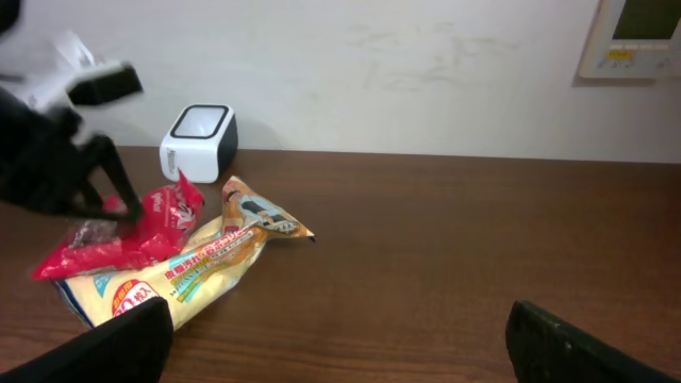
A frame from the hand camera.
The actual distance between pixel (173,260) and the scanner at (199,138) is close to 10.0 in.
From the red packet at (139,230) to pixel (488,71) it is 20.7 in.
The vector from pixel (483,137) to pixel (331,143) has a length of 10.4 in.
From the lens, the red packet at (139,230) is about 12.7 in away.
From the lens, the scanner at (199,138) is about 19.9 in away.
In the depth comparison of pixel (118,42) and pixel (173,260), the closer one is pixel (173,260).
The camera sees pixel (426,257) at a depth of 14.8 in.
